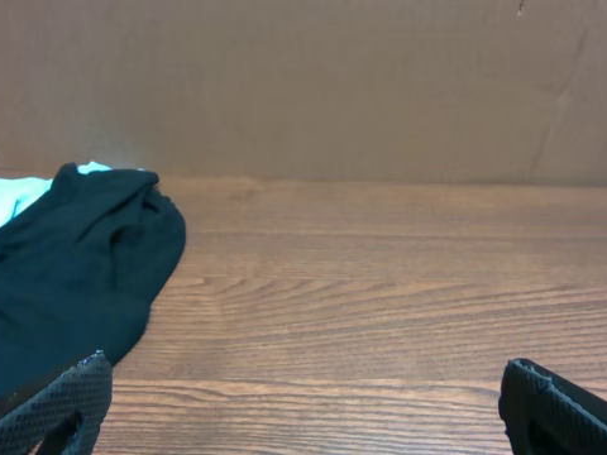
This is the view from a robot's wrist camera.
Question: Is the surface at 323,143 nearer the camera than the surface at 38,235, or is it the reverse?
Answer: surface at 38,235

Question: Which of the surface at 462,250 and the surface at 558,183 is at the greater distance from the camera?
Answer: surface at 558,183

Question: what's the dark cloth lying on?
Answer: The dark cloth is on the wood-grain surface.

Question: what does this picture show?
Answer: A wrist camera view of a mostly empty wood-grain surface with a plain brown wall behind it, some crumpled fabric at the left, and gripper fingertips in the bottom corners.

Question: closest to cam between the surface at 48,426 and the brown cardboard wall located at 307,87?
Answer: surface at 48,426

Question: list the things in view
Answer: dark cloth, light teal cloth, wooden surface, brown wall, two gripper fingers

